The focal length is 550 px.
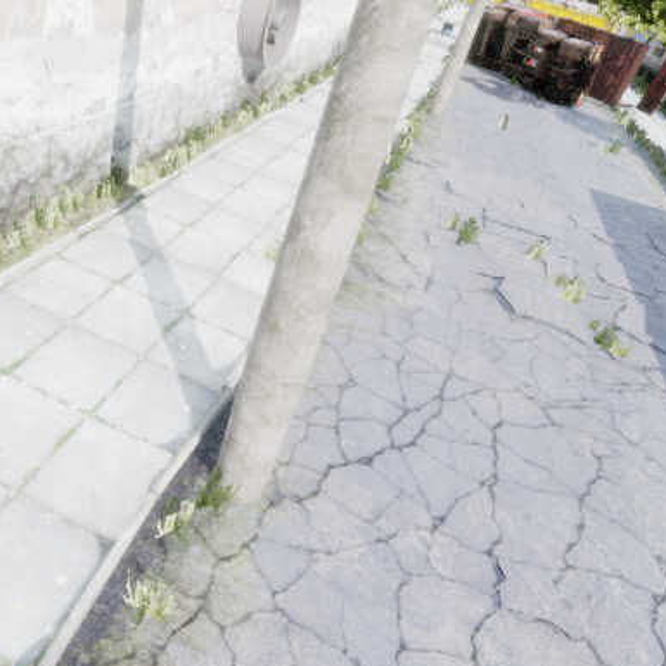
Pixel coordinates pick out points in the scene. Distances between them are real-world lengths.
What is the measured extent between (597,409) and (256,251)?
5224 millimetres

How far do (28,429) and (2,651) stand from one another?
1856 millimetres

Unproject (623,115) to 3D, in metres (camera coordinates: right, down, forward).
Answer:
(13.53, -10.48, 27.28)

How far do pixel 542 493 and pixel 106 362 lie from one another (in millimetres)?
4916

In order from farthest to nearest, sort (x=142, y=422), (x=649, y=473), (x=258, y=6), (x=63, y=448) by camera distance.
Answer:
(x=258, y=6) > (x=649, y=473) > (x=142, y=422) > (x=63, y=448)

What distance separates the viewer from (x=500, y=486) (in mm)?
6373

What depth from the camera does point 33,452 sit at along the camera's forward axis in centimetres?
479

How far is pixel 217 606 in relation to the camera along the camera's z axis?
174 inches

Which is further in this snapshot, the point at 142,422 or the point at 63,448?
the point at 142,422

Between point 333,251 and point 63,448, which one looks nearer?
point 333,251

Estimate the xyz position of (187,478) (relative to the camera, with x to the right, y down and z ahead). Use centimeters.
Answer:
(-137, 132, 514)

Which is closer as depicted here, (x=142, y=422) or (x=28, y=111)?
(x=142, y=422)

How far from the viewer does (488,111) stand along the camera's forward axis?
21504 millimetres

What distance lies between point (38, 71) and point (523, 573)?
7573mm

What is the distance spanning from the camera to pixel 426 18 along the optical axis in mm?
2793

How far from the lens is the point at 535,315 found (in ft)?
30.9

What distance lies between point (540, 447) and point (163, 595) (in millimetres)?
4670

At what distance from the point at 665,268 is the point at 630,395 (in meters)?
5.85

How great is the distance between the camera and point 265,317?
4.01 metres

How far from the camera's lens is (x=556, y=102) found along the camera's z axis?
26.5 m

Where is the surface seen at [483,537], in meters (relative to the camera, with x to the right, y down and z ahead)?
(1.39, 1.91, 5.79)

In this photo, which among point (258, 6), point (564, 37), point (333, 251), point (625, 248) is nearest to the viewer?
point (333, 251)

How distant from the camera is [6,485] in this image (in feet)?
14.7
